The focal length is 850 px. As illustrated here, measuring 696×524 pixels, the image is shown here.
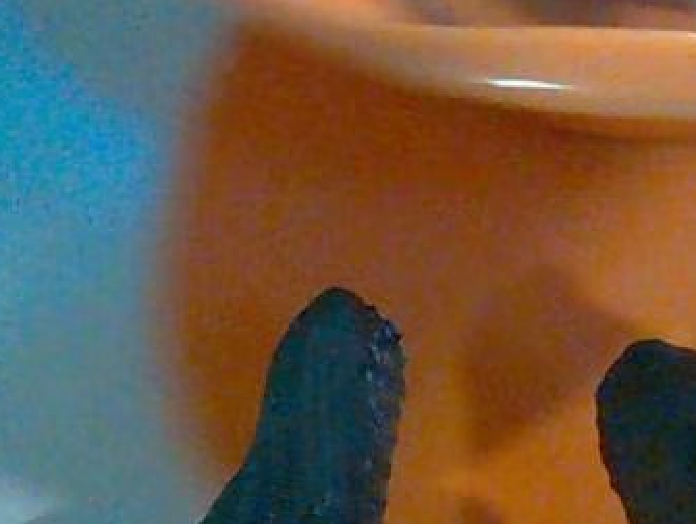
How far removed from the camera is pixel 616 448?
0.094 meters

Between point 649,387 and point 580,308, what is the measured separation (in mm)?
53

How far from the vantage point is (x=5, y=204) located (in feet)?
0.631

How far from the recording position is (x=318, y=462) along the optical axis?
69 mm

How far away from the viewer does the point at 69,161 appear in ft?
0.642

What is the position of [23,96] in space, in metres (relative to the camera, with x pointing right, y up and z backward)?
(-0.077, 0.039, -0.214)

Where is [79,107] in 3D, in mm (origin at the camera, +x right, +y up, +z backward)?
(-62, 35, -206)

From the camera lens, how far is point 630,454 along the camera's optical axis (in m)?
0.089

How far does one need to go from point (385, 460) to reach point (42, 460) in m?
0.091

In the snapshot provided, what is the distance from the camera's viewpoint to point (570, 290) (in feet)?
0.465

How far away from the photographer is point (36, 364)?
0.163 m

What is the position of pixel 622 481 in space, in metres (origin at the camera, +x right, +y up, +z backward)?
(0.031, -0.025, -0.092)

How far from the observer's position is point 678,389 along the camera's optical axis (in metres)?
0.082

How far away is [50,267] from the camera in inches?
6.99

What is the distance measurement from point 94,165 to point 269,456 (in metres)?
0.136
